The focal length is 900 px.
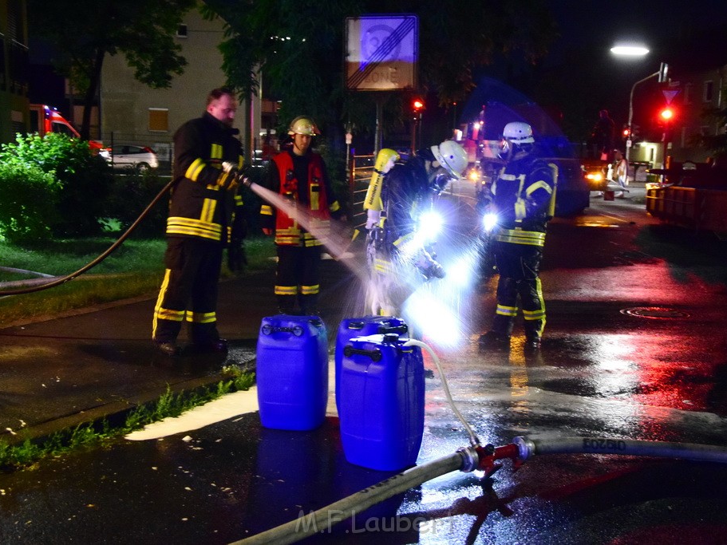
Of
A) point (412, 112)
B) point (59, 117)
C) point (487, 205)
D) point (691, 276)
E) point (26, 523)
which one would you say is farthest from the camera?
point (59, 117)

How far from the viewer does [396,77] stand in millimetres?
13737

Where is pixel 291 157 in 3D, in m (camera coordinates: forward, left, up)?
(8.40, 0.67, 1.07)

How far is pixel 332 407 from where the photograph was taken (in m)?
6.51

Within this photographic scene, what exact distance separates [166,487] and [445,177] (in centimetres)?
397

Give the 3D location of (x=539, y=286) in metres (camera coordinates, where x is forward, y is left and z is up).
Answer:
(8.64, -1.69, -0.13)

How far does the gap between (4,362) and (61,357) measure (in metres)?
0.43

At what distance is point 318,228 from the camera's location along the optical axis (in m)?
8.45

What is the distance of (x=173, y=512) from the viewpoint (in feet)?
14.9

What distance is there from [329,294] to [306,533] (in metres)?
7.24

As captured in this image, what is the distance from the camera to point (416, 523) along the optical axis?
4.45 metres

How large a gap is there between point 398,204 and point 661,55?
243 ft

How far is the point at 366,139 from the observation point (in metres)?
28.9

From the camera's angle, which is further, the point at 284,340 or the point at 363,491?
the point at 284,340

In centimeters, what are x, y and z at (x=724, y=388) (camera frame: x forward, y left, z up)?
(726, -293, -94)

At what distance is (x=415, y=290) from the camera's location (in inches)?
318

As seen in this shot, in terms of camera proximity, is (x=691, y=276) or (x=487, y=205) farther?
(x=691, y=276)

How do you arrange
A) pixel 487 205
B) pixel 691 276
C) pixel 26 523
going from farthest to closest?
pixel 691 276 > pixel 487 205 > pixel 26 523

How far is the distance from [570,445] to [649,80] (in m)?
77.8

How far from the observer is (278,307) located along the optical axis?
9.02m

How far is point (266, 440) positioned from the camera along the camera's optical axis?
224 inches

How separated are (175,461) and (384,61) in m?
9.54

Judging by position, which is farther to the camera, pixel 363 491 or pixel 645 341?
pixel 645 341
